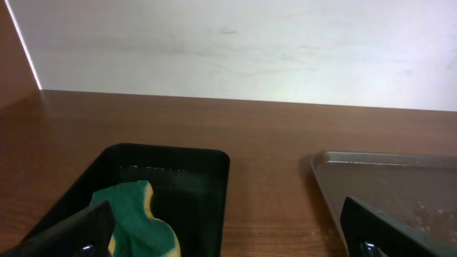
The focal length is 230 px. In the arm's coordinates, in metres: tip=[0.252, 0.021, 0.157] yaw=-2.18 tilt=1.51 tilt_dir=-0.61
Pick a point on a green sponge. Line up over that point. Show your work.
Green sponge: pixel (143, 238)
Going straight down, the gripper lands: below the image
Offset right in the image ~ -0.080 m
Offset up in the image ~ 0.080 m
Image right, in the arm's axes = (cos(yaw), sin(yaw)) = (cos(-2.18), sin(-2.18)) = (-0.572, -0.820)
Image up, in the arm's axes = (-sin(yaw), cos(yaw)) = (0.820, -0.572)
Move = offset right * image right + offset up * image up = -0.080 * (-0.572, -0.820) + 0.080 * (0.820, -0.572) = (0.111, 0.020) m
New position = tip + move = (0.252, 0.021) + (0.111, 0.020) = (0.363, 0.041) m
Length of the move = sqrt(0.111**2 + 0.020**2) = 0.113 m
Lined up to begin with (within 0.02 m)? 0.113 >= 0.02, so no
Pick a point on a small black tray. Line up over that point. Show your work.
Small black tray: pixel (184, 172)
Going straight down, the gripper lands: below the image
Offset right in the image ~ -0.065 m
Offset up in the image ~ 0.217 m
Image right, in the arm's axes = (cos(yaw), sin(yaw)) = (cos(-2.18), sin(-2.18)) = (-0.572, -0.820)
Image up, in the arm's axes = (-sin(yaw), cos(yaw)) = (0.820, -0.572)
Move = offset right * image right + offset up * image up = -0.065 * (-0.572, -0.820) + 0.217 * (0.820, -0.572) = (0.215, -0.071) m
New position = tip + move = (0.252, 0.021) + (0.215, -0.071) = (0.467, -0.050) m
Length of the move = sqrt(0.215**2 + (-0.071)**2) = 0.226 m
Lined up to begin with (within 0.02 m)? 0.226 >= 0.02, so no
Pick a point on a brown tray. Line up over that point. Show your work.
Brown tray: pixel (403, 183)
Going straight down, the gripper lands: below the image
Offset right in the image ~ 0.284 m
Offset up in the image ~ 0.210 m
Image right, in the arm's axes = (cos(yaw), sin(yaw)) = (cos(-2.18), sin(-2.18)) = (-0.572, -0.820)
Image up, in the arm's axes = (-sin(yaw), cos(yaw)) = (0.820, -0.572)
Move = offset right * image right + offset up * image up = 0.284 * (-0.572, -0.820) + 0.210 * (0.820, -0.572) = (0.010, -0.353) m
New position = tip + move = (0.252, 0.021) + (0.010, -0.353) = (0.262, -0.332) m
Length of the move = sqrt(0.010**2 + (-0.353)**2) = 0.353 m
Lined up to begin with (within 0.02 m)? 0.353 >= 0.02, so no
